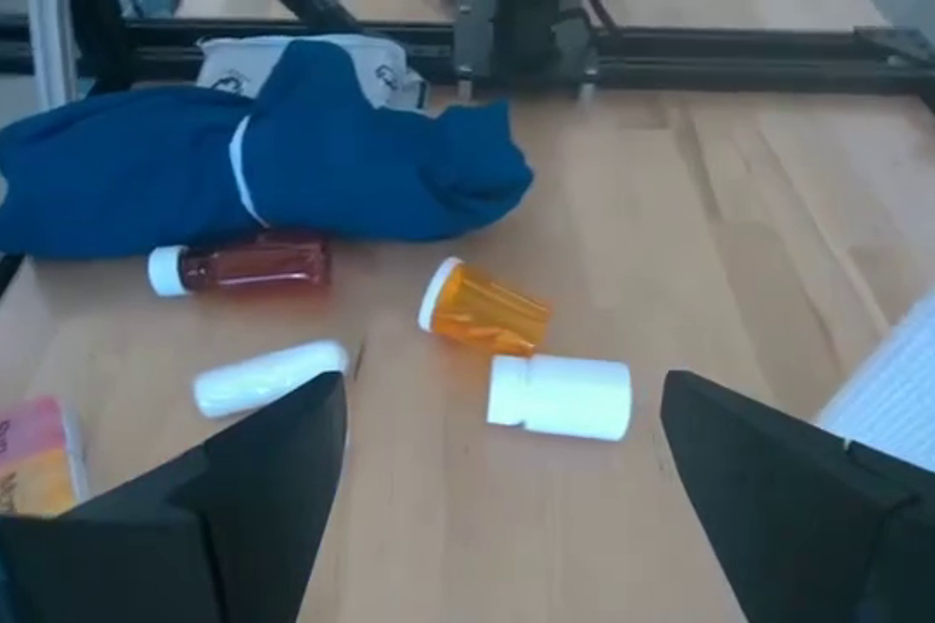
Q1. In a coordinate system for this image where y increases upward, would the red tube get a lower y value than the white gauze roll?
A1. No

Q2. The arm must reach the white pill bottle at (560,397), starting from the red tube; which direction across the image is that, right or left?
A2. Right

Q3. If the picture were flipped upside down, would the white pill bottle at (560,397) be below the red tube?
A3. No

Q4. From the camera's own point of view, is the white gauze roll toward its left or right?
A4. Left

